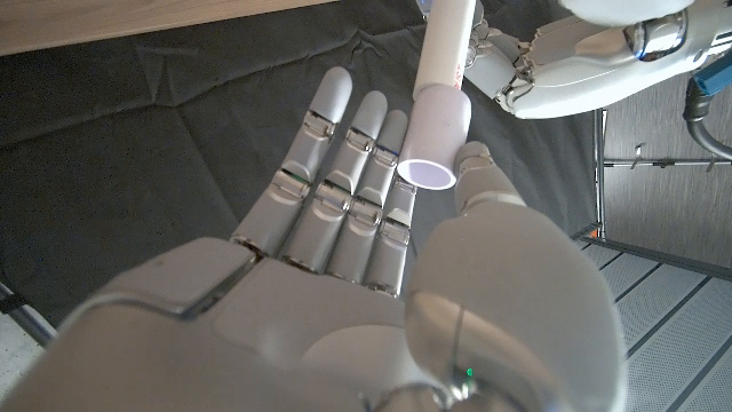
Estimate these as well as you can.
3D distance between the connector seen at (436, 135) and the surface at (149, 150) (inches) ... 22.2
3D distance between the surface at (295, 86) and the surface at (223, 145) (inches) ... 7.2
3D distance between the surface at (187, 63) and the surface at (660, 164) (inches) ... 88.1
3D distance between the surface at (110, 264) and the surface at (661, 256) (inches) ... 95.5
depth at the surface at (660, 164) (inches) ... 57.6
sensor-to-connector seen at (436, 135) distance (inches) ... 4.8
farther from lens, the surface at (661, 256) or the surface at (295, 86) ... surface at (661, 256)
